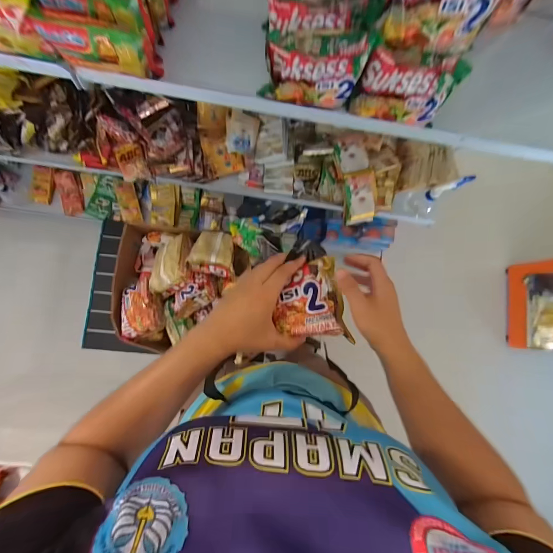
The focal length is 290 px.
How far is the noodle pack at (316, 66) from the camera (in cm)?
43.9
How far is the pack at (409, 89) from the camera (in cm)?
44.8
